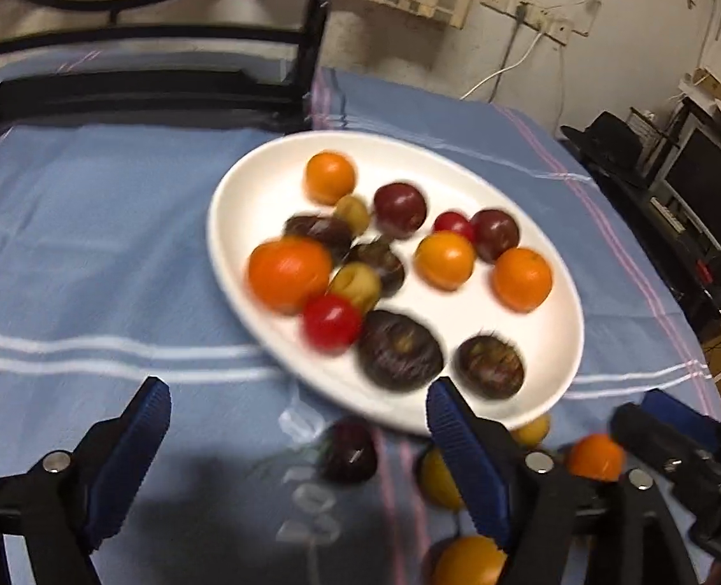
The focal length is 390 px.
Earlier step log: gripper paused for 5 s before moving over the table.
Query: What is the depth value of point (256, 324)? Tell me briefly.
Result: Close to 160 mm.
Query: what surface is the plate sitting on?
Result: It's on a table covered with a blue cloth that has white and pink stripes.
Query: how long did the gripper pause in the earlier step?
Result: It paused for 5 s.
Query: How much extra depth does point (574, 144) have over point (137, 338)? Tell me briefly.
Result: About 866 mm.
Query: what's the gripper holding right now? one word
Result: Nothing
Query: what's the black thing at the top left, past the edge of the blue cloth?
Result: It looks like the back of a black chair.
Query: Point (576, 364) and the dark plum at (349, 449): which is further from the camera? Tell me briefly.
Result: It would be point (576, 364).
